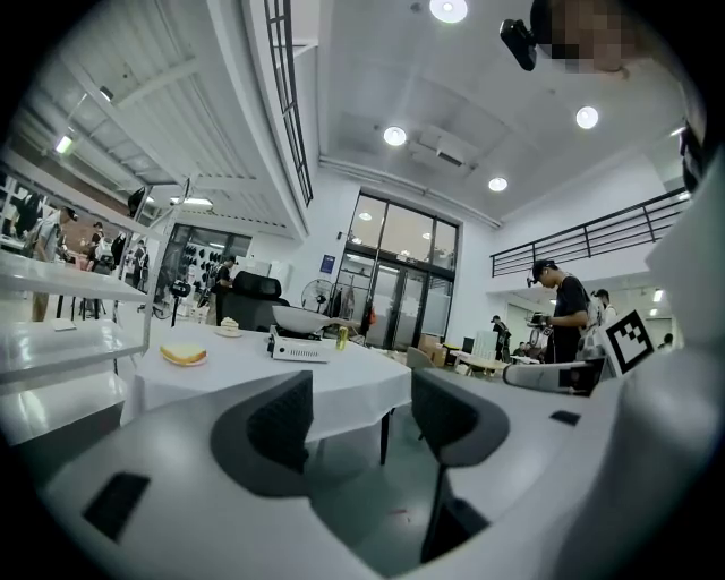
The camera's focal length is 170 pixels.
* **the surface at x=283, y=171 depth from viewpoint (feet):** 6.5
* **d(the surface at x=385, y=136, the pan at x=300, y=322) (feet):** 14.7
* **range the surface at x=340, y=156 to the surface at x=283, y=171 (feet):** 10.7
* **the surface at x=265, y=278 z-depth (feet):** 3.8
* **dist the surface at x=442, y=321 to the surface at x=404, y=435 (feet):** 13.8
* **estimated depth of the pan at x=300, y=322 (feet):** 2.4
* **closer to camera (the surface at x=442, y=321 vs the surface at x=404, y=435):** surface at x=404, y=435
